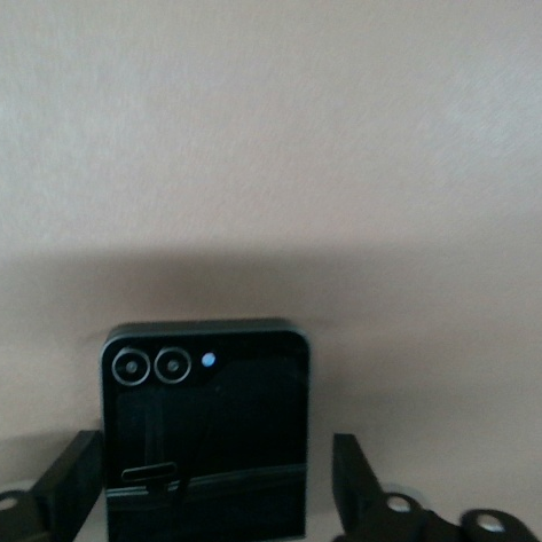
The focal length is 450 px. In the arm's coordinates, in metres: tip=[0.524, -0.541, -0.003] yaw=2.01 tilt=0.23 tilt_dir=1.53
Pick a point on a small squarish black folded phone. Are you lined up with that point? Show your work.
Small squarish black folded phone: pixel (209, 436)
Where the gripper would land: (217, 447)
Offset right in the image ~ -0.004 m
Offset up in the image ~ 0.013 m
Image right, in the arm's axes = (cos(yaw), sin(yaw)) = (cos(2.01), sin(2.01)) = (-0.425, 0.905)
Image up, in the arm's axes = (-sin(yaw), cos(yaw)) = (-0.905, -0.425)
Move = offset right * image right + offset up * image up = -0.004 * (-0.425, 0.905) + 0.013 * (-0.905, -0.425) = (-0.010, -0.009) m
New position = tip + move = (0.524, -0.541) + (-0.010, -0.009) = (0.514, -0.550) m
Distance to move = sqrt((-0.010)**2 + (-0.009)**2) = 0.013 m
Lined up (within 0.02 m)? 0.013 < 0.02, so yes
